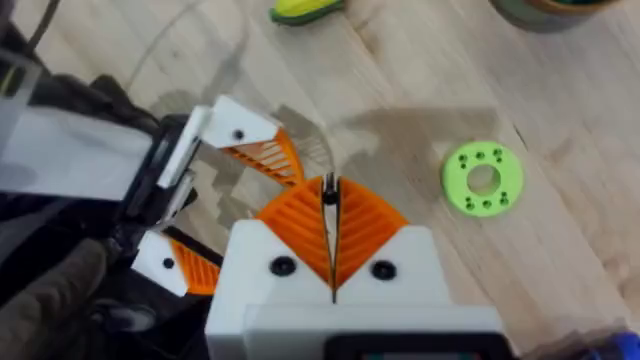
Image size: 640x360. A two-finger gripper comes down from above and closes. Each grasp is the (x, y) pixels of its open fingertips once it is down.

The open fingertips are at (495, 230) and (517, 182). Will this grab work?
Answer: No

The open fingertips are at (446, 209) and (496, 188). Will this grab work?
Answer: No

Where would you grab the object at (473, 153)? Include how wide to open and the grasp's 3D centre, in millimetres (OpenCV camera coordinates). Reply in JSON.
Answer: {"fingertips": [[455, 215], [479, 177]], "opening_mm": 54, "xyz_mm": [173, 26, 443]}

